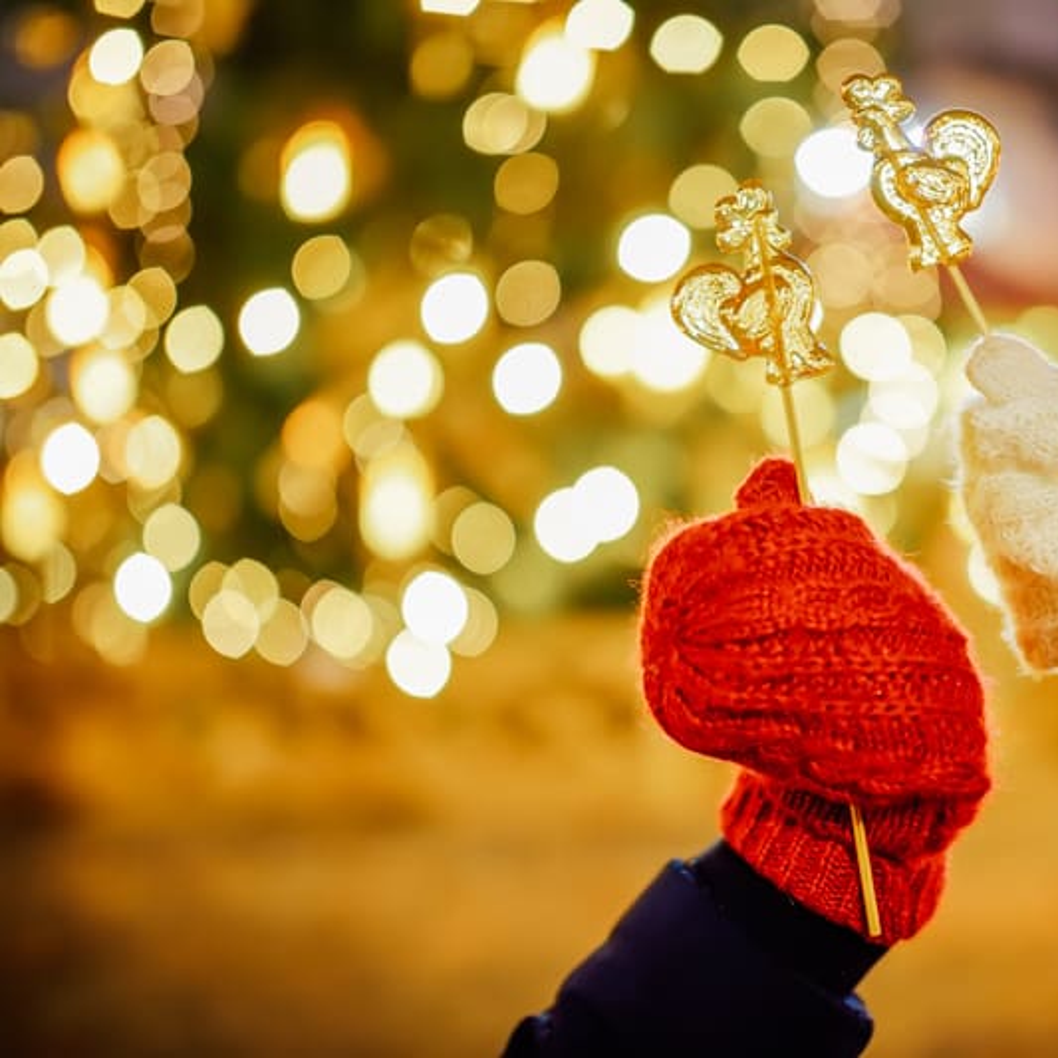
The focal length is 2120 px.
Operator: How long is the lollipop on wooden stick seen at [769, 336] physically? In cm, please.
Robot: 23.4 centimeters
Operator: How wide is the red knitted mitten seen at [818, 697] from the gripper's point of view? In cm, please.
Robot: 8.2 centimeters
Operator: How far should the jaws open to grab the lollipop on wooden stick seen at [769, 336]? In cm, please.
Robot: 3.9 centimeters
